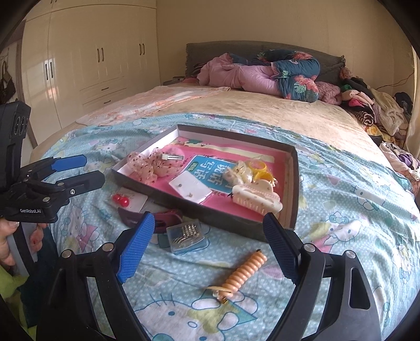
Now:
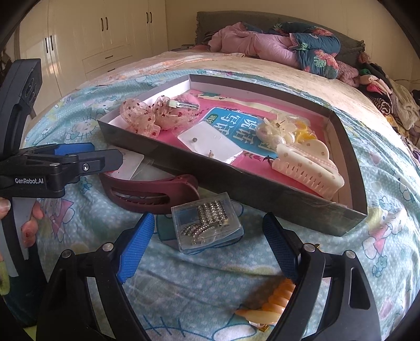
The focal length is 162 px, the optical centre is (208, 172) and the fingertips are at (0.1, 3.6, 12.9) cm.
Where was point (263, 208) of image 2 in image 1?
[223, 228]
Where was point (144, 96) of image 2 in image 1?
[143, 148]
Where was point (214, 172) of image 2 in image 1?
[191, 208]
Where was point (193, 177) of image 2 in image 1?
[179, 210]
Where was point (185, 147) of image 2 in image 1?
[173, 191]
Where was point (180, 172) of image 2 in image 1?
[171, 207]
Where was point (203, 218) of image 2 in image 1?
[184, 233]
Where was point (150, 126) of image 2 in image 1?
[150, 176]
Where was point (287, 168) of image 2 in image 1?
[241, 201]
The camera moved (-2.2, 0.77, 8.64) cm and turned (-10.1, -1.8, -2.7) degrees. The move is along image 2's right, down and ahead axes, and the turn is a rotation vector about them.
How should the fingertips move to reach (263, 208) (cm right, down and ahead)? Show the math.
Same point in image 1: (223, 228)
Lens distortion: too large to triangulate
Depth by eye ~ 12.1 cm
Right of the camera ~ 4.3 cm
Down from the camera ~ 2.9 cm
From the fingertips = (right, down, depth) - fingertips = (4.3, 2.9, 12.1) - (0.1, 3.6, 12.9) = (4.2, -0.7, -0.8) cm
Between the fingers? maybe
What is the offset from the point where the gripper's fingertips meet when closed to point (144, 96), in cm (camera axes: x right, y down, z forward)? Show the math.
Same point in image 1: (143, 148)
Lens distortion: too large to triangulate
Depth by eye ~ 22.4 cm
Right of the camera ~ -10.2 cm
Down from the camera ~ -12.1 cm
From the fingertips = (right, down, depth) - fingertips = (-10.2, -12.1, 22.4) - (0.1, 3.6, 12.9) = (-10.3, -15.7, 9.5) cm
Between the fingers? no
